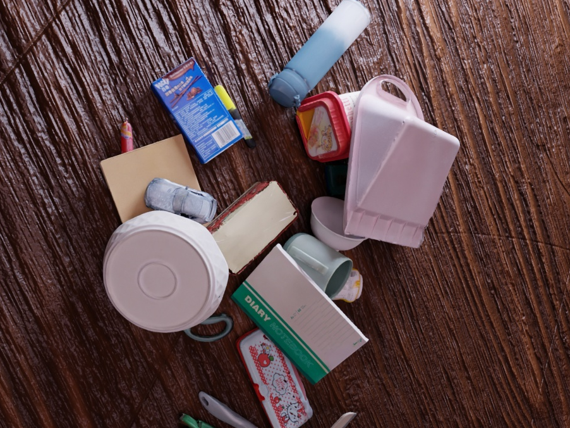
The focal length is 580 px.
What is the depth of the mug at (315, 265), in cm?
97.9
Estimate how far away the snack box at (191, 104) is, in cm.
97.4
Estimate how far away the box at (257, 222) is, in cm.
97.8
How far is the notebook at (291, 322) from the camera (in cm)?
96.6
